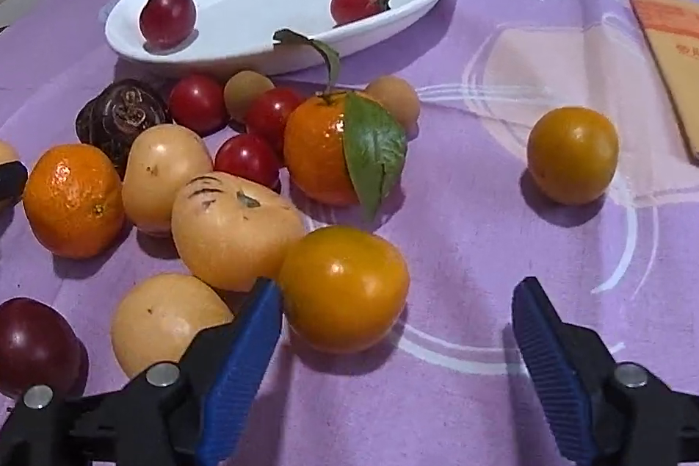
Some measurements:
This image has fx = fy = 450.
How far should the jaws open to grab the round orange-yellow fruit @ 343,281? Answer in a sentence. -> Side to side, the width of the round orange-yellow fruit @ 343,281 is about 3.6 cm.
Find the distance between the round orange-yellow fruit @ 343,281 and the camera. Answer in a sentence. -> Measured from the camera, the round orange-yellow fruit @ 343,281 is 11.8 cm away.
Identify whichever of the bright orange mandarin @ 73,209 and the wrinkled dark brown fruit @ 110,123 lies farther from the camera. Answer in a sentence. -> Between the bright orange mandarin @ 73,209 and the wrinkled dark brown fruit @ 110,123, the more distant from the lens is the wrinkled dark brown fruit.
